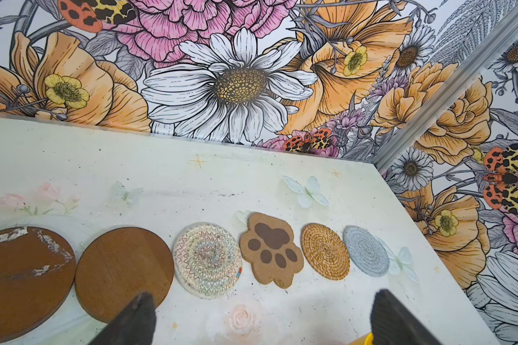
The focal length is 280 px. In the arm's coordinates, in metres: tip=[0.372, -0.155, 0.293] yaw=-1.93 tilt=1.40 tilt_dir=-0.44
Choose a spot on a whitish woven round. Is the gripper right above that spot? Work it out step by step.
Whitish woven round: pixel (208, 259)
Where the gripper would land: below the image
Offset right in the image ≈ 0.041 m
Offset up in the image ≈ 0.185 m
Image right, in the arm's axes = (cos(yaw), sin(yaw)) = (cos(-1.93), sin(-1.93)) = (-0.352, -0.936)
Image up, in the arm's axes = (-sin(yaw), cos(yaw)) = (0.936, -0.352)
Move = offset right · image right + offset up · image up = 0.041 · (-0.352, -0.936) + 0.185 · (0.936, -0.352) = (0.159, -0.103) m
New position = tip + move = (0.372, -0.155) + (0.159, -0.103) = (0.531, -0.258) m
Distance to move = √(0.159² + (-0.103)²) = 0.189 m
Lined up (within 0.02 m)? 0.189 ≥ 0.02, so no
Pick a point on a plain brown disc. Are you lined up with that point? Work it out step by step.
Plain brown disc: pixel (124, 270)
Where the gripper would land: below the image
Offset right in the image ≈ -0.058 m
Offset up in the image ≈ 0.142 m
Image right, in the arm's axes = (cos(yaw), sin(yaw)) = (cos(-1.93), sin(-1.93)) = (-0.352, -0.936)
Image up, in the arm's axes = (-sin(yaw), cos(yaw)) = (0.936, -0.352)
Move = offset right · image right + offset up · image up = -0.058 · (-0.352, -0.936) + 0.142 · (0.936, -0.352) = (0.153, 0.004) m
New position = tip + move = (0.372, -0.155) + (0.153, 0.004) = (0.525, -0.151) m
Distance to move = √(0.153² + 0.004²) = 0.153 m
Lined up (within 0.02 m)? 0.153 ≥ 0.02, so no
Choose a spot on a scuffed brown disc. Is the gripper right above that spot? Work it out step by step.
Scuffed brown disc: pixel (3, 284)
Where the gripper would land: below the image
Offset right in the image ≈ -0.159 m
Offset up in the image ≈ 0.102 m
Image right, in the arm's axes = (cos(yaw), sin(yaw)) = (cos(-1.93), sin(-1.93)) = (-0.352, -0.936)
Image up, in the arm's axes = (-sin(yaw), cos(yaw)) = (0.936, -0.352)
Move = offset right · image right + offset up · image up = -0.159 · (-0.352, -0.936) + 0.102 · (0.936, -0.352) = (0.151, 0.113) m
New position = tip + move = (0.372, -0.155) + (0.151, 0.113) = (0.523, -0.042) m
Distance to move = √(0.151² + 0.113²) = 0.189 m
Lined up (within 0.02 m)? 0.189 ≥ 0.02, so no
